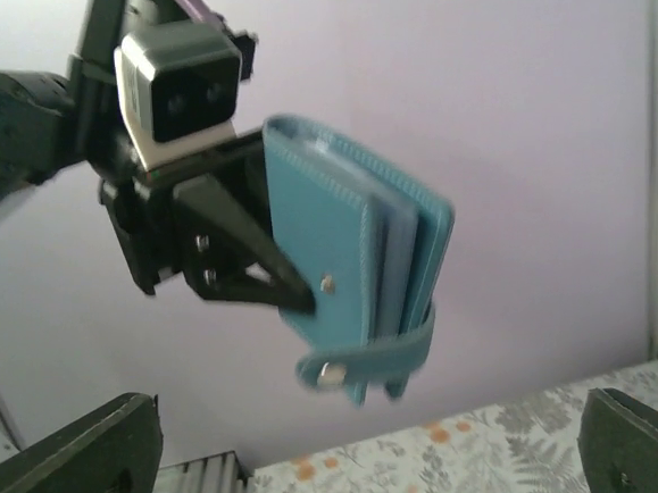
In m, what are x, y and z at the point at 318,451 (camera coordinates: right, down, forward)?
(-0.015, 0.331, 0.791)

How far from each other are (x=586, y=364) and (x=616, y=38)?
511 millimetres

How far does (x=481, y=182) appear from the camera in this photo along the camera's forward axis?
0.678 m

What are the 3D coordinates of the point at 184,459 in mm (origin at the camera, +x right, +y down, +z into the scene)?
(-225, 335, 783)

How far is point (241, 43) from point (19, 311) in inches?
24.49

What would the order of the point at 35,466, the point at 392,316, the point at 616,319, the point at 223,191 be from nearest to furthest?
the point at 35,466 < the point at 392,316 < the point at 223,191 < the point at 616,319

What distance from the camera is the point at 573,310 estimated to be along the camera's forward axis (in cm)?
75.8

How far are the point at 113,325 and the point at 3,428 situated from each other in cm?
21.6

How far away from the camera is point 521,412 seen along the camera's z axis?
0.718m

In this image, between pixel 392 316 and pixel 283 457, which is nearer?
pixel 392 316

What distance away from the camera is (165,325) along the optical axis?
0.704 m

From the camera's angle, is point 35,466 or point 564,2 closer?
point 35,466

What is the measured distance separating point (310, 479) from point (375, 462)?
9.5 centimetres

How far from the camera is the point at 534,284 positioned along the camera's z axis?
2.416ft

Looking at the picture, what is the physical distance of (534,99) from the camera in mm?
648

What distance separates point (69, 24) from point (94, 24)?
37.2 centimetres

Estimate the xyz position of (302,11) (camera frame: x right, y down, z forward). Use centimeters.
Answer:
(-3.1, -28.5, 59.3)

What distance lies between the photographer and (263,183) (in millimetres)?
237

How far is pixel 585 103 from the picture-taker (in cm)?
65.7

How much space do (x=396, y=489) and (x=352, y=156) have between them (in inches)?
23.50

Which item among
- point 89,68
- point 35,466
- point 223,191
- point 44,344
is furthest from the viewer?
point 44,344

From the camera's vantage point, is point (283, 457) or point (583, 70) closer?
point (583, 70)

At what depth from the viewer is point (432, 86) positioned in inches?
24.88
